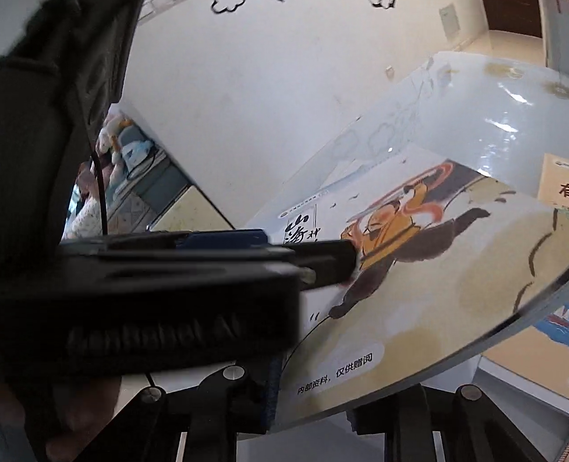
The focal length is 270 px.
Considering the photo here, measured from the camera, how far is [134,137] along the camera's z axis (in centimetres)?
102.7

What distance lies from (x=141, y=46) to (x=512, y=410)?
1.161 m

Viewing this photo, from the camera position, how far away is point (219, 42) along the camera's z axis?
0.860 m

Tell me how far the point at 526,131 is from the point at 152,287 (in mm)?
321

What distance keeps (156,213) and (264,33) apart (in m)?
0.896

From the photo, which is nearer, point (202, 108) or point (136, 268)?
point (136, 268)

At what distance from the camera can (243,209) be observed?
1273 mm

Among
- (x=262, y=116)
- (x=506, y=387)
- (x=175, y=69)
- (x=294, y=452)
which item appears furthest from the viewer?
(x=262, y=116)

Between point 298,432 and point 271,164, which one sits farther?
point 271,164

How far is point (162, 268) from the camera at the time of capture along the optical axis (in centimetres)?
5.4

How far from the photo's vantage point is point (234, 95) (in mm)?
992

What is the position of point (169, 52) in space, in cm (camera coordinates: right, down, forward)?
(-42.6, -64.6, 77.4)

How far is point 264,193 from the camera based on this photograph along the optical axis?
4.234 feet

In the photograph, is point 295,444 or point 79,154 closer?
point 79,154

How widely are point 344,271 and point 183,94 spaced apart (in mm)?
1010

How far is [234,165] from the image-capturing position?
1.133 m

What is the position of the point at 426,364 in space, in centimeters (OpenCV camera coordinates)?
(4.1, 3.8, 6.5)

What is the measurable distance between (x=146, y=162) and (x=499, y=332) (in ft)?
3.946

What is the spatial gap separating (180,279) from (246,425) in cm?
5.5

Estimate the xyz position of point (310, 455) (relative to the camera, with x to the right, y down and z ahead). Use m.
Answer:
(0.013, 0.140, 0.129)

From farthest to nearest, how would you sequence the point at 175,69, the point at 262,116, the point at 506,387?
1. the point at 262,116
2. the point at 175,69
3. the point at 506,387

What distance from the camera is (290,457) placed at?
133 mm

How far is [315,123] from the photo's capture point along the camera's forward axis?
1.286m
